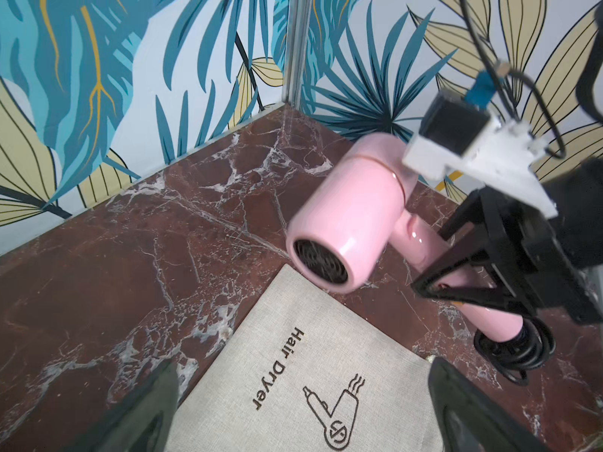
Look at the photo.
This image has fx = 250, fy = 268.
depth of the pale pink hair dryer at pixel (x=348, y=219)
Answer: approx. 0.171 m
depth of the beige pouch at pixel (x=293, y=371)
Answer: approx. 0.292 m
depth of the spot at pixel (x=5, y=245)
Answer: approx. 0.329 m
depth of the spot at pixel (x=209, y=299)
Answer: approx. 0.325 m
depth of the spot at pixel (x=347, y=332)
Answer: approx. 0.322 m
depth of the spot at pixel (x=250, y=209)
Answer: approx. 0.420 m
